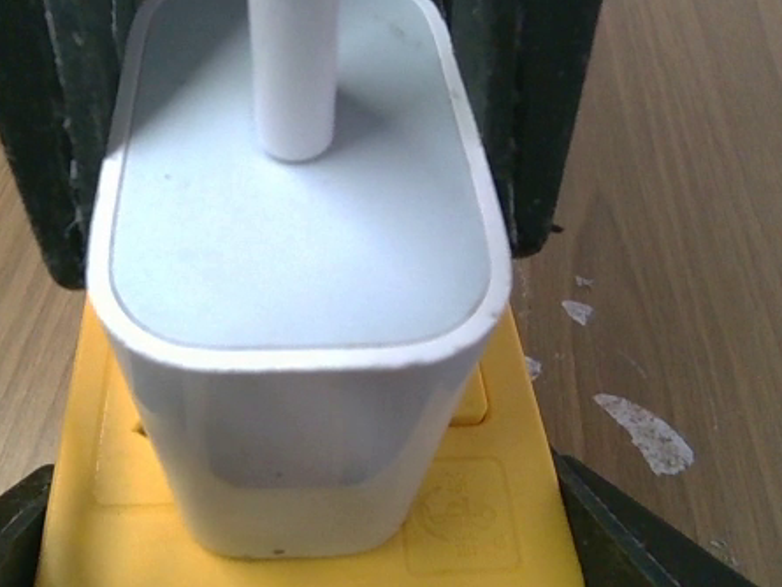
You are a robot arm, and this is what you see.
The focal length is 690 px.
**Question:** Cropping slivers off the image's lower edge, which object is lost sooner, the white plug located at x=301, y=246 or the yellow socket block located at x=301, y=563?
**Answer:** the yellow socket block

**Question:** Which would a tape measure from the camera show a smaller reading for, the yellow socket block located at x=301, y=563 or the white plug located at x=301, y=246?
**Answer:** the white plug

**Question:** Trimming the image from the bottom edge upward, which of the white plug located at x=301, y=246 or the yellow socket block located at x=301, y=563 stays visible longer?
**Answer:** the white plug

